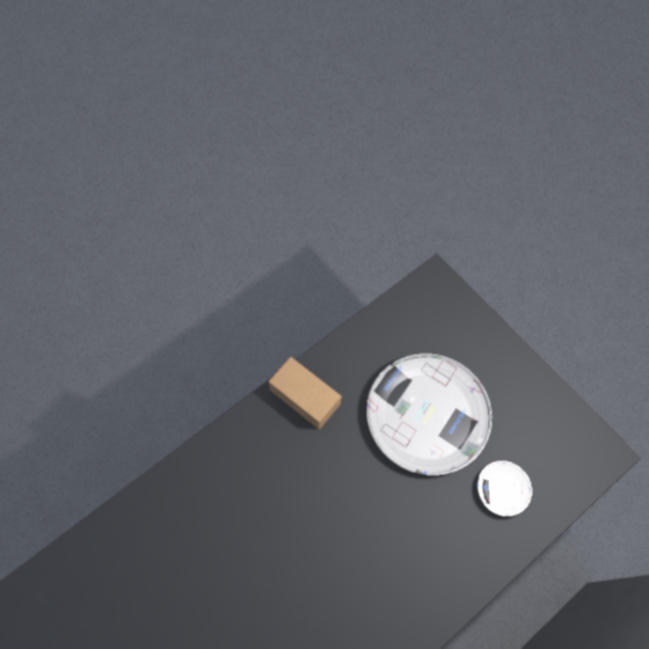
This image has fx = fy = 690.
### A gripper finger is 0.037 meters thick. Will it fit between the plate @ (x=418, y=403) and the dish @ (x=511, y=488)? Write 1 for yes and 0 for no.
0

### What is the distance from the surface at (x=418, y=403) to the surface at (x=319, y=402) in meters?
0.182

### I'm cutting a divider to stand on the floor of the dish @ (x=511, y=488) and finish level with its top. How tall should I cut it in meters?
0.018

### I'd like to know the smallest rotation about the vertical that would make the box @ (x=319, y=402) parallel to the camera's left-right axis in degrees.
39

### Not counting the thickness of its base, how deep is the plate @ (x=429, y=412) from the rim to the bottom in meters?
0.021

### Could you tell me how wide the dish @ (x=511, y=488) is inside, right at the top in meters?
0.086

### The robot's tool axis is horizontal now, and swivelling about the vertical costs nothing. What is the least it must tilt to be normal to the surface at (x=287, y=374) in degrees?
90

